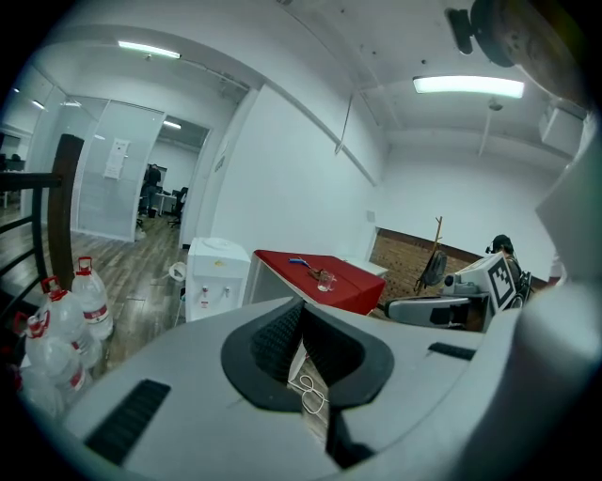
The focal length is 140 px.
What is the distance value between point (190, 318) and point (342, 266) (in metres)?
1.42

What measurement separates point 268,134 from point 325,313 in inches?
51.08

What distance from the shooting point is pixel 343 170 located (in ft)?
5.62

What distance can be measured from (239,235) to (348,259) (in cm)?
163.8

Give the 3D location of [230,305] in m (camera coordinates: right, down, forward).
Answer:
(-0.389, 0.376, 0.698)

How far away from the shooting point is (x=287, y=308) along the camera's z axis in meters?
0.09

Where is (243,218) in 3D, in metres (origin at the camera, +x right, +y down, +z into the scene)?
(-0.451, -0.154, 1.055)

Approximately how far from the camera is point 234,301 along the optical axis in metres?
0.70

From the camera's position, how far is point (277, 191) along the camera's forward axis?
1.19 m

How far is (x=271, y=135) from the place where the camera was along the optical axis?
3.291 feet

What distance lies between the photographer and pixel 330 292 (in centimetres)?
80.3

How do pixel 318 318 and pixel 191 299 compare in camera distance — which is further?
pixel 191 299

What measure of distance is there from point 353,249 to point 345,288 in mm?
1612

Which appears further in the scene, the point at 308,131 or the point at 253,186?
the point at 308,131

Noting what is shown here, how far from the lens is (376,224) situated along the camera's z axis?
2505 millimetres

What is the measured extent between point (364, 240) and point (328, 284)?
6.623ft

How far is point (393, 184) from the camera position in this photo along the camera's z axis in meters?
2.34

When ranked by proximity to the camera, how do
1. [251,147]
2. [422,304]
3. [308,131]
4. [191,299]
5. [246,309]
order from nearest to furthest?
[246,309] < [422,304] < [191,299] < [251,147] < [308,131]

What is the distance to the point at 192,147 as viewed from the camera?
3615mm

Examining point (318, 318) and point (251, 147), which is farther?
point (251, 147)

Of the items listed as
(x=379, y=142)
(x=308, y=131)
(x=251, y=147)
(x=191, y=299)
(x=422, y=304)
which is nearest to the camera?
(x=422, y=304)

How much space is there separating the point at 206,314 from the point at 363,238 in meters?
2.55

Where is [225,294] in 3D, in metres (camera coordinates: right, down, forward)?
(-0.398, 0.297, 0.666)
